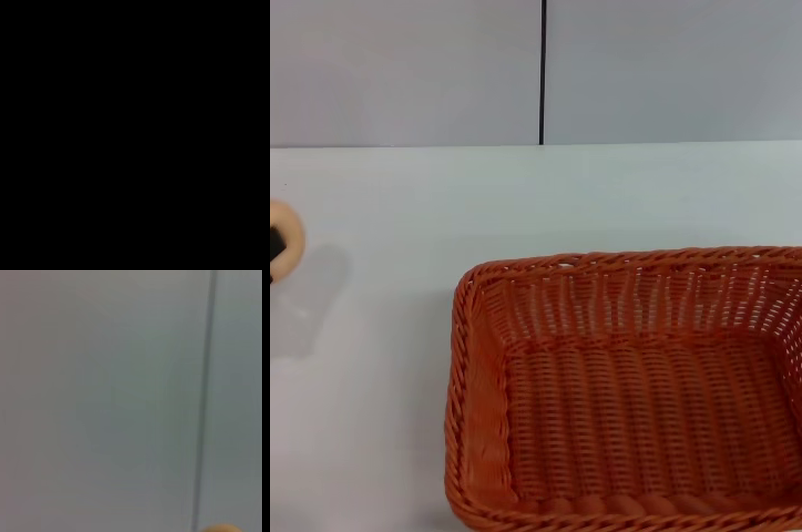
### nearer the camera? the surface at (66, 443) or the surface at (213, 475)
Going with the surface at (66, 443).

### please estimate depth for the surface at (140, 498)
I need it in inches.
Around 15.3 in.

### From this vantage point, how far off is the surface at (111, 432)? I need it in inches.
Around 14.4 in.

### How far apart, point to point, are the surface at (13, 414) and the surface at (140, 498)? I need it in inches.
I get 6.8 in.

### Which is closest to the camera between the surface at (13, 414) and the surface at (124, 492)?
It's the surface at (13, 414).

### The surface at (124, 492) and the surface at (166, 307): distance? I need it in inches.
I get 8.5 in.

